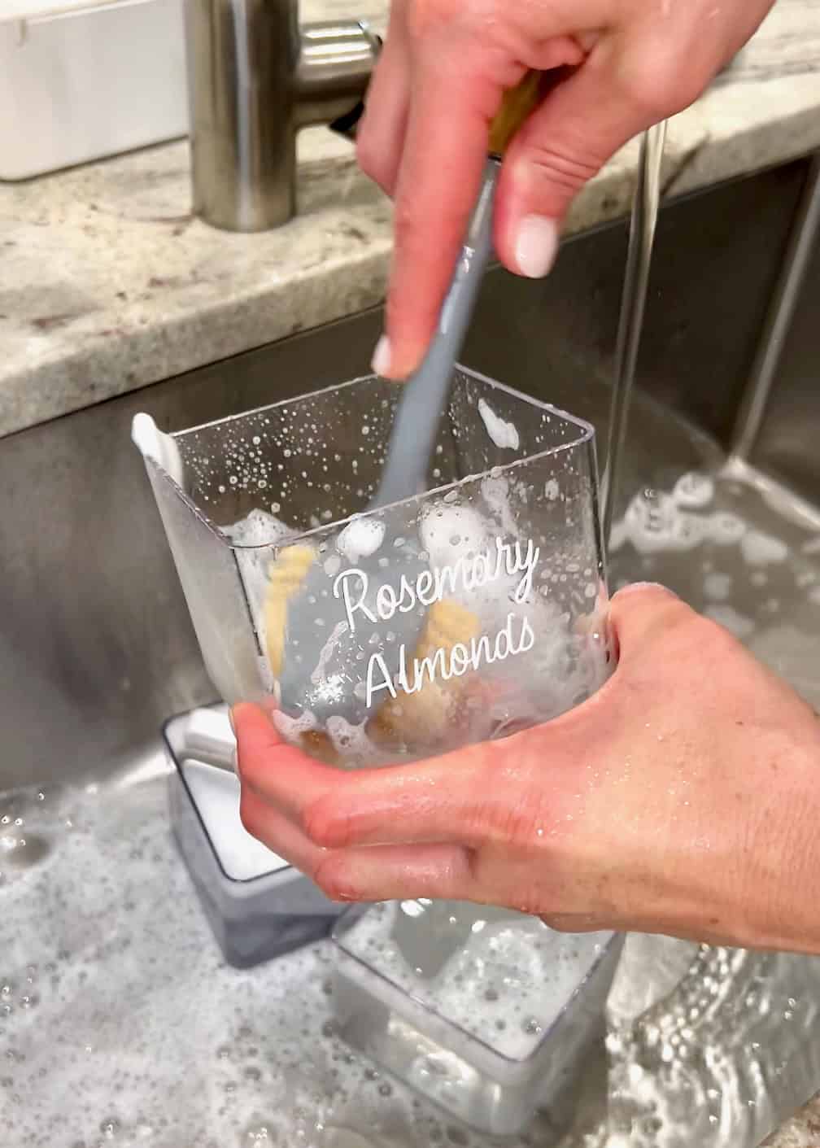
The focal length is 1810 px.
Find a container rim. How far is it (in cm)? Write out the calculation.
Location: (432, 491)
Endpoints: (177, 494), (591, 425)
Span in pixels = √((591 − 177)² + (494 − 425)²) = 420 px
True span ≈ 10.9 cm
Depth = focal length × true span / span in pixels = 1810 × 10.9 / 420 = 47.0 cm
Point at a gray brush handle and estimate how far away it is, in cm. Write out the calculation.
Location: (437, 358)
Endpoints: (388, 503), (499, 162)
Span in pixels = √((499 − 388)² + (503 − 162)²) = 359 px
True span ≈ 10.1 cm
Depth = focal length × true span / span in pixels = 1810 × 10.1 / 359 = 50.9 cm
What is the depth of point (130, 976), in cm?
65.4
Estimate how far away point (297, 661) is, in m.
0.475
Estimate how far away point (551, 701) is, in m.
0.502
